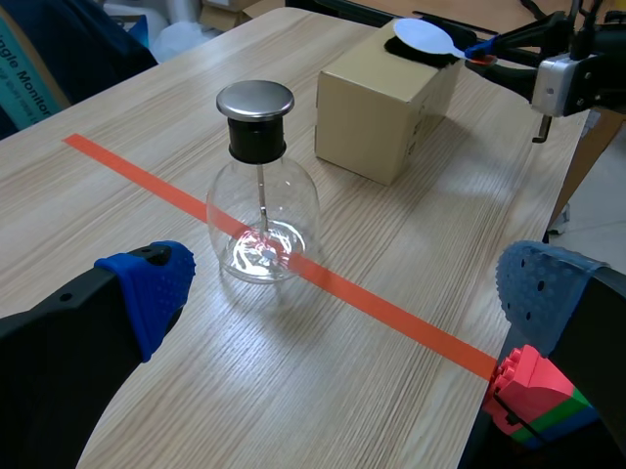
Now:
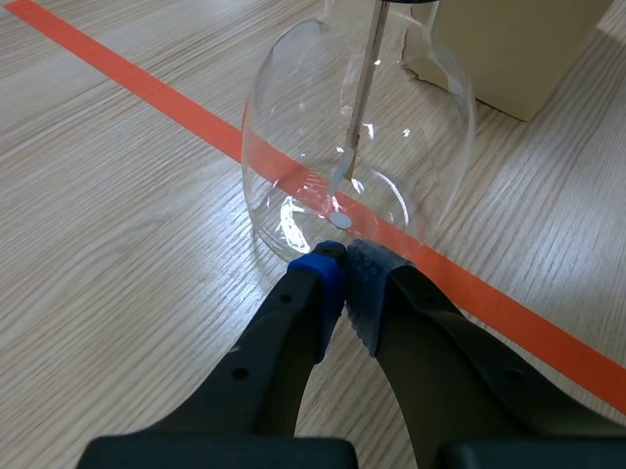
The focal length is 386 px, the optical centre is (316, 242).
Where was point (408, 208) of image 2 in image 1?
[305, 243]
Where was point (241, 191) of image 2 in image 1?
[211, 244]
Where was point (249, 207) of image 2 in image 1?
[216, 252]
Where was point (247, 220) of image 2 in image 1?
[216, 258]
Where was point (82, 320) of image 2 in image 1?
hidden
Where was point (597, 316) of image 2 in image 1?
[409, 293]
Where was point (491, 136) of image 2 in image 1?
[364, 196]
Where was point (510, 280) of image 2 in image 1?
[363, 277]
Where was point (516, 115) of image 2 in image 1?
[381, 182]
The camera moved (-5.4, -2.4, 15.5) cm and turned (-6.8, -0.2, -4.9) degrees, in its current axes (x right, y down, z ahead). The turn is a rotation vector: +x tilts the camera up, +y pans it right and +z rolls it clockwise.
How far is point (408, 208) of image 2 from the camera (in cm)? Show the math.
In image 1: (305, 243)
Lens distortion: small
Corrected for the turn = (305, 243) rotated by (6.8, 0.2, 4.9) degrees = (308, 196)
Parallax in x = 308 - 408 = -100 px
Pixels from centre = 308 - 316 = -8 px
Depth = (focal length · move right - pixels from centre · move ahead) / parallax = (386 · (-5.4) - (-8) · 15.5) / (-100) = (-2084.4 - (-124)) / (-100) = -1960.4 / (-100) = 19.6 cm
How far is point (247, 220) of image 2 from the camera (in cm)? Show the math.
In image 1: (216, 258)
Lens distortion: small
Corrected for the turn = (216, 258) rotated by (6.8, 0.2, 4.9) degrees = (218, 204)
Parallax in x = 218 - 247 = -29 px
Pixels from centre = 218 - 316 = -98 px
Depth = (focal length · move right - pixels from centre · move ahead) / parallax = (386 · (-5.4) - (-98) · 15.5) / (-29) = (-2084.4 - (-1519)) / (-29) = -565.4 / (-29) = 19.5 cm
